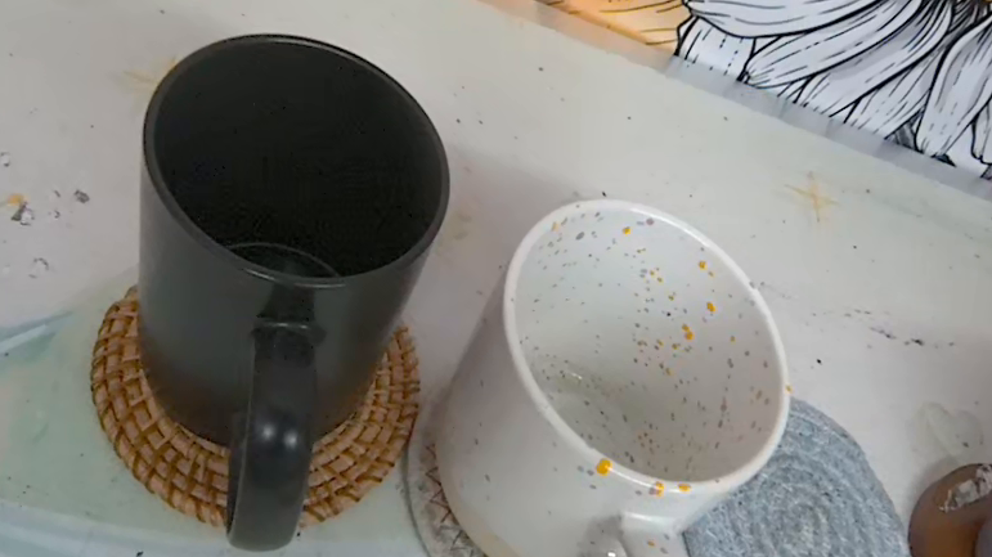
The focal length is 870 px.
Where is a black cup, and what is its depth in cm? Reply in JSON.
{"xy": [293, 149], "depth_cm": 27.5}
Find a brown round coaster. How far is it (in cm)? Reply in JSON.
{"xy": [183, 466], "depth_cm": 27.3}
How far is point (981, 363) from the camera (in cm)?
45.6
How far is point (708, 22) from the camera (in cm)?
51.3
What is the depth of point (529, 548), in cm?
26.4
